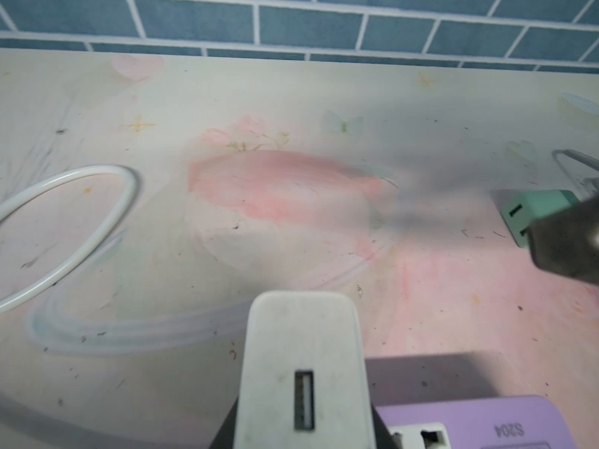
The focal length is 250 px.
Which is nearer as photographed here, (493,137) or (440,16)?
(493,137)

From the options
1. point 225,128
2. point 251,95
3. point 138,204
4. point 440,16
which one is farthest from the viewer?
point 440,16

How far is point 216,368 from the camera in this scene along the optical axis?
5.32 inches

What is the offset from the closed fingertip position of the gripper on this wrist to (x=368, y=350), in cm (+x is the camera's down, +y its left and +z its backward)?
(1.5, -4.1, -5.6)

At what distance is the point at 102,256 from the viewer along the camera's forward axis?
161mm

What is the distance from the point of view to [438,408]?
0.11 meters

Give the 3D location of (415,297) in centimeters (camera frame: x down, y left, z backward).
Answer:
(4.8, -7.9, -16.9)

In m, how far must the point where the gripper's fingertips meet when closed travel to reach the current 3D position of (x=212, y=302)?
0.08

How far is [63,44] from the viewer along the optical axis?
0.28 meters

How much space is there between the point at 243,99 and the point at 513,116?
0.31m

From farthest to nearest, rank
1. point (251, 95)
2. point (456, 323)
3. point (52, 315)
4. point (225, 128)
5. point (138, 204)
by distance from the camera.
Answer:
1. point (251, 95)
2. point (225, 128)
3. point (138, 204)
4. point (456, 323)
5. point (52, 315)

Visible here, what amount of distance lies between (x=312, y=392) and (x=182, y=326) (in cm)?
11.0

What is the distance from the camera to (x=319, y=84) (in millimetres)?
292

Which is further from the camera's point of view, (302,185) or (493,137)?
(493,137)

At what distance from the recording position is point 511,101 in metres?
0.32

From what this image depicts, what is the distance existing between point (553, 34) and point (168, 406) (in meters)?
0.55

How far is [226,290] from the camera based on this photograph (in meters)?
0.16

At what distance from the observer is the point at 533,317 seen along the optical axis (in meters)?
0.17

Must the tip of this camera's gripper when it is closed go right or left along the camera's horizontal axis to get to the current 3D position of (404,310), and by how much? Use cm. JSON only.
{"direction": "right", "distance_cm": 6.9}

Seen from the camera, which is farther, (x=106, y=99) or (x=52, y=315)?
(x=106, y=99)

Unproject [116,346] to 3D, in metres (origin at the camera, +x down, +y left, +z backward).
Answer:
(0.063, 0.101, -0.136)

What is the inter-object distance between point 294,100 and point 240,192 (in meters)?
0.13

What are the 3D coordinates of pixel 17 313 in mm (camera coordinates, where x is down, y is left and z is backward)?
(47, 158, -140)

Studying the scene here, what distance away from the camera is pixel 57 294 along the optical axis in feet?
0.48

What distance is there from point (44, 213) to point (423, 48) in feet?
1.39

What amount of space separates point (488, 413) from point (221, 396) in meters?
0.13

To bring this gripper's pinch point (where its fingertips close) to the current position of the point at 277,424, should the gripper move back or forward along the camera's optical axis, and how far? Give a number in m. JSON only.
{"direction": "back", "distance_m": 0.035}
